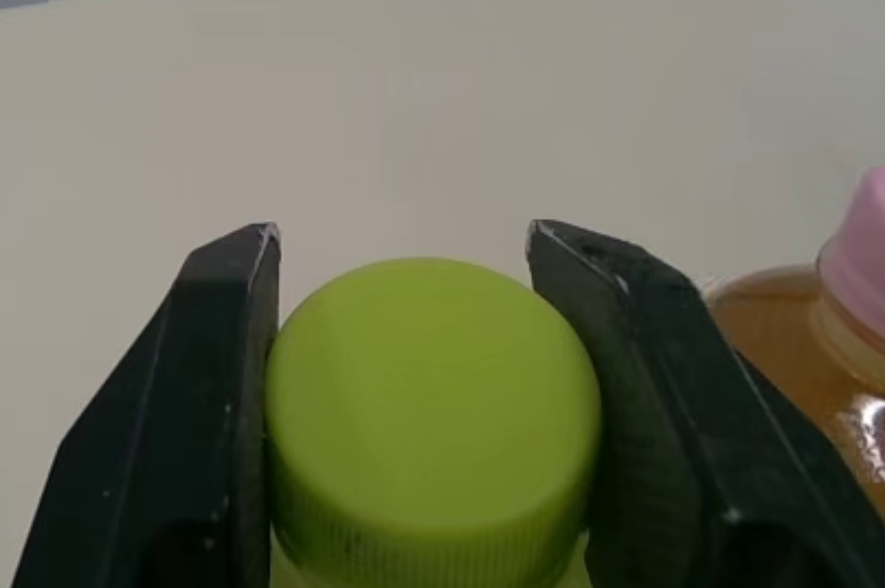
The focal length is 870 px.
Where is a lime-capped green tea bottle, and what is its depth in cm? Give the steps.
Location: (433, 413)
Endpoints: (271, 476), (589, 476)
Size in pixels = 589 - 271 = 318 px
True size ≈ 2.6 cm
Distance = focal length × true size / size in pixels = 870 × 2.6 / 318 = 7.1 cm
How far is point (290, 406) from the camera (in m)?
0.074
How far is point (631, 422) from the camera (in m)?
0.070
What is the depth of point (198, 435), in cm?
6.2
